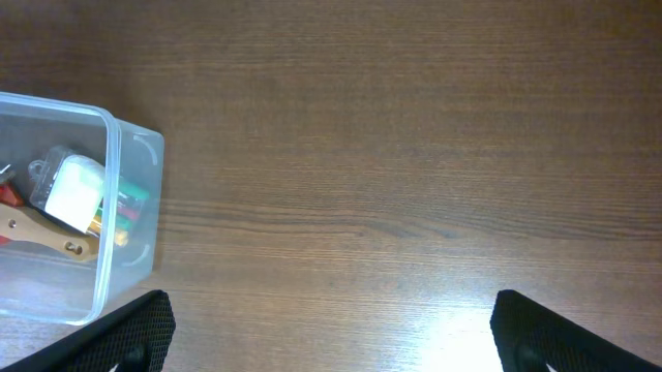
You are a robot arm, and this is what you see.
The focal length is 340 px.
Q1. Where is the container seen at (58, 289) left-right relative to the gripper fingers, and how far?
A1. Something like 12.4 inches to the left.

Q2. What forward distance along the gripper's axis separates the fingertips from the container?
A2. About 8.9 inches.

